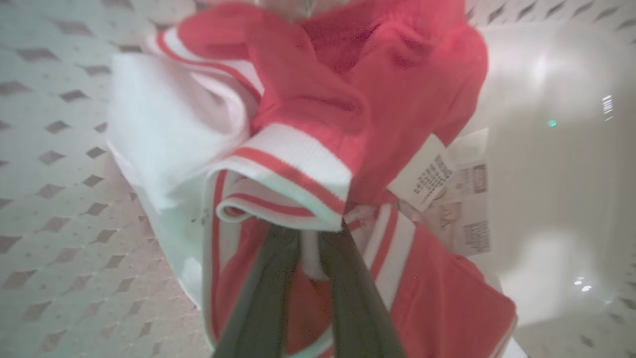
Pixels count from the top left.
[INFO] depth at the surface at (514,242): 0.15 m
[INFO] Distance (the surface at (54,313), the surface at (529,132)): 0.25 m
[INFO] the surface at (550,150) depth: 0.13 m
[INFO] the surface at (49,284) distance from viewpoint: 0.09 m
[INFO] the surface at (516,209) camera range: 0.14 m
[INFO] the surface at (54,313) depth value: 0.09 m
